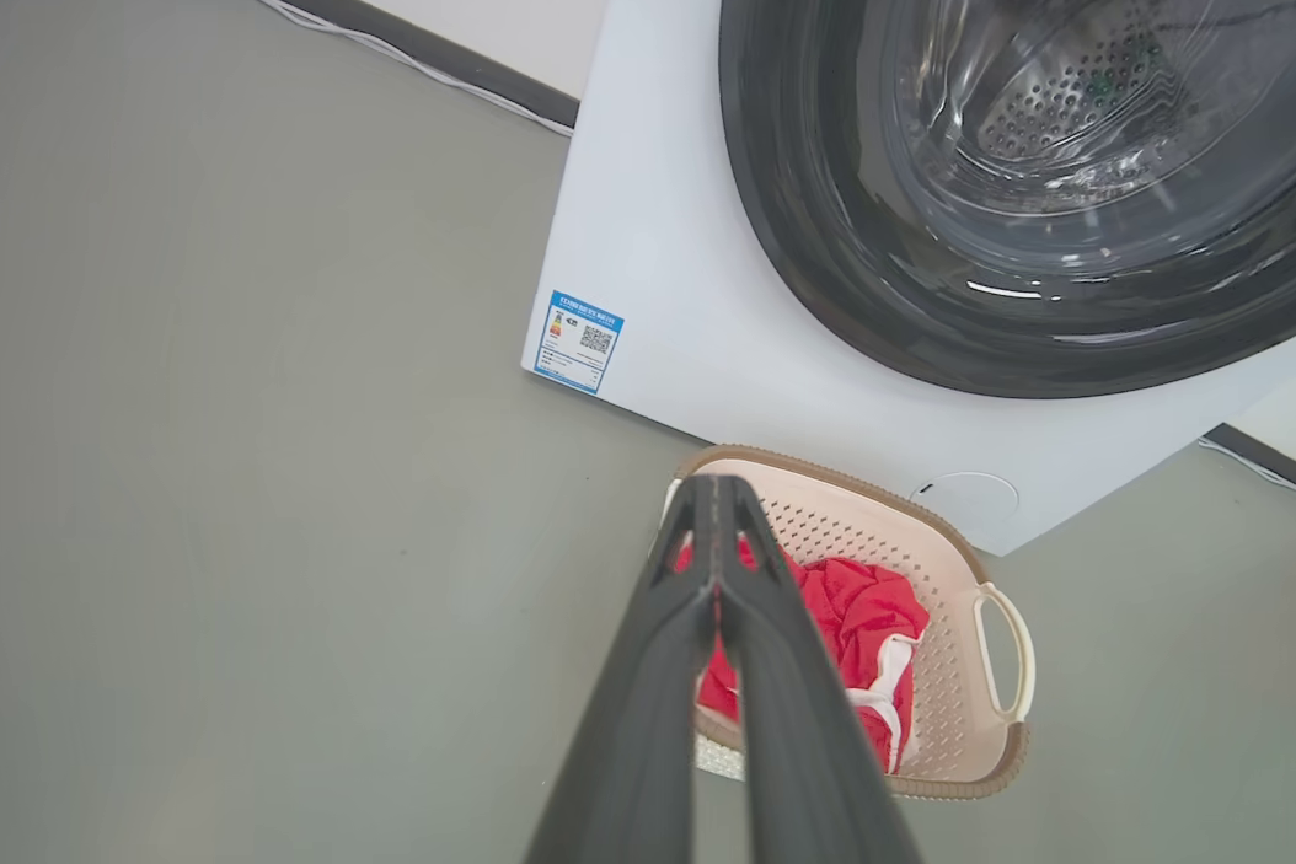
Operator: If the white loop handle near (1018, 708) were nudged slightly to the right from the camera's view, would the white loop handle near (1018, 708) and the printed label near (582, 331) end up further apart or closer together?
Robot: further apart
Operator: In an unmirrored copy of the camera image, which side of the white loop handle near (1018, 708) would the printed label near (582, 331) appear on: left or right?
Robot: left
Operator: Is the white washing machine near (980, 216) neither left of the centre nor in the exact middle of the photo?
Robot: yes
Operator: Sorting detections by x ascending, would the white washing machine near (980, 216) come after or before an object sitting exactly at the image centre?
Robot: after
